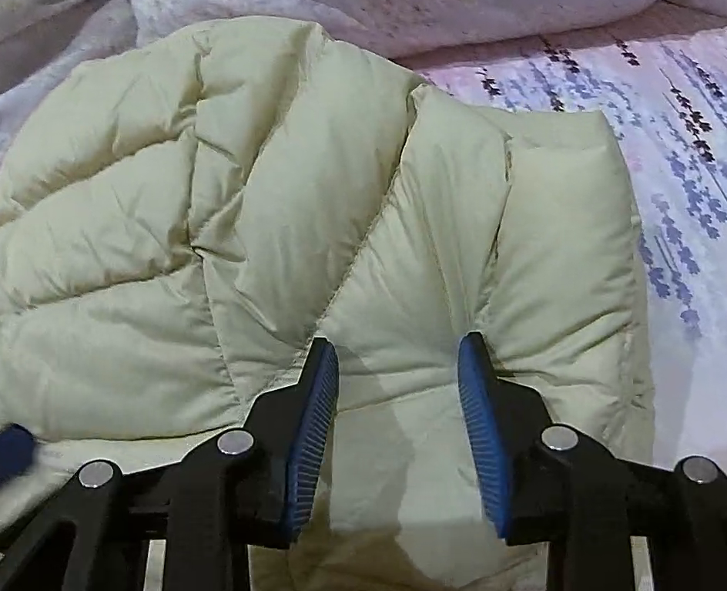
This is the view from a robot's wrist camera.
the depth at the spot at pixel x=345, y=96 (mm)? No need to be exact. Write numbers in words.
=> one hundred twenty-one millimetres
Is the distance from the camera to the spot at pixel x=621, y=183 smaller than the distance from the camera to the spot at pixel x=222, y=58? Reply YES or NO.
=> YES
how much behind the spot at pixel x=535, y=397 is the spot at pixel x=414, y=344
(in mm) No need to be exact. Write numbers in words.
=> twenty-seven millimetres
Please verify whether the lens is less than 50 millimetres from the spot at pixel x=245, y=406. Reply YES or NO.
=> NO
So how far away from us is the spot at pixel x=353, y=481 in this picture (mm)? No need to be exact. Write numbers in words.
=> one hundred seven millimetres
